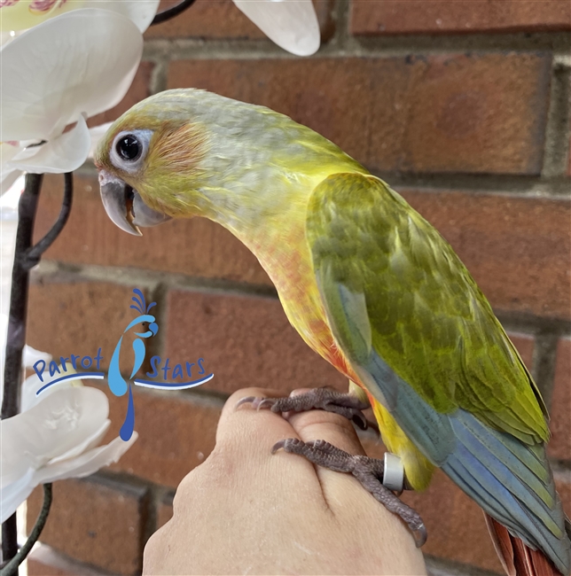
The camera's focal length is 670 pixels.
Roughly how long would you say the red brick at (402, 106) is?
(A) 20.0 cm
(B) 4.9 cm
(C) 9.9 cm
A
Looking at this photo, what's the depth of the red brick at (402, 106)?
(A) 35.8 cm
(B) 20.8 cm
A
